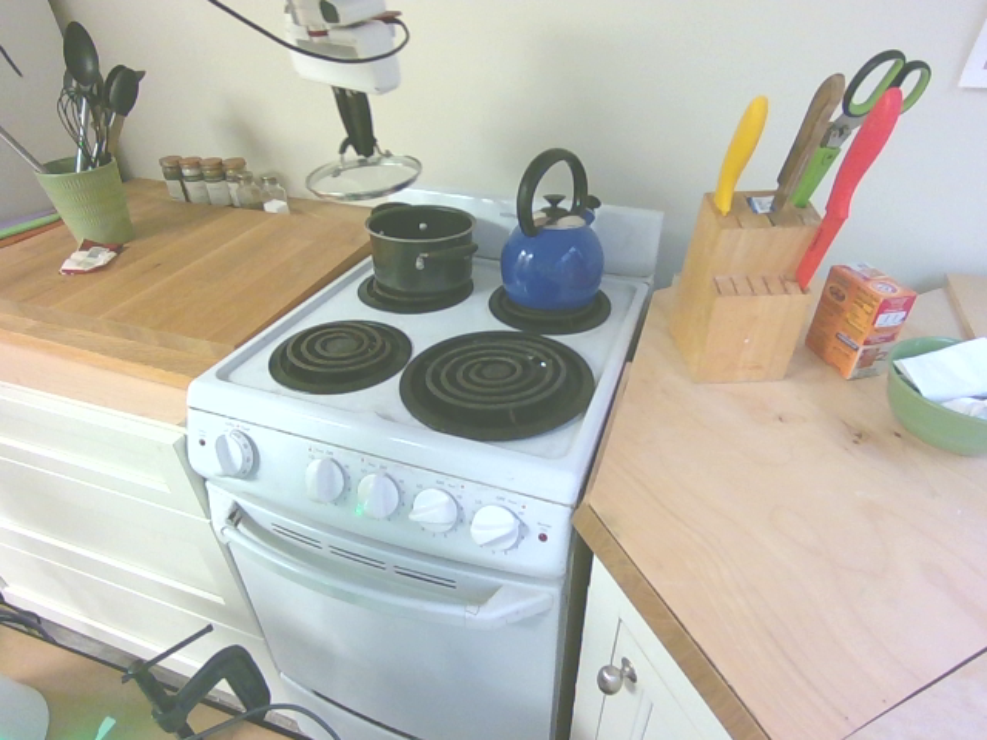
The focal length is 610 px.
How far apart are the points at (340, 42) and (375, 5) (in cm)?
6.5
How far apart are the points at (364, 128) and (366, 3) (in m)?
0.165
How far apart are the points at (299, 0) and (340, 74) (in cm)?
8.9
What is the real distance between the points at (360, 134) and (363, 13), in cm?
16.5
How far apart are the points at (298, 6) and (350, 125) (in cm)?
15.3
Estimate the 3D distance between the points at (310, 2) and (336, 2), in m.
0.037
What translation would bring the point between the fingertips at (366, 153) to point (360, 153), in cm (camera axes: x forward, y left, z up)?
-0.7, 0.7, -0.2
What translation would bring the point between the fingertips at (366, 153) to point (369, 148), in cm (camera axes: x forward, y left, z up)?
-1.1, -0.7, 0.2
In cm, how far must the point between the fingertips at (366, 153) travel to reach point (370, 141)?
2.2
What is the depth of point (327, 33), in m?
0.729
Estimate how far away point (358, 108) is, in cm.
79.8
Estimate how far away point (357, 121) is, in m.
0.807
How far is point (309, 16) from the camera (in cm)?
70.4
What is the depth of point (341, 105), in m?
0.814
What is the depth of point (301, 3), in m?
0.700
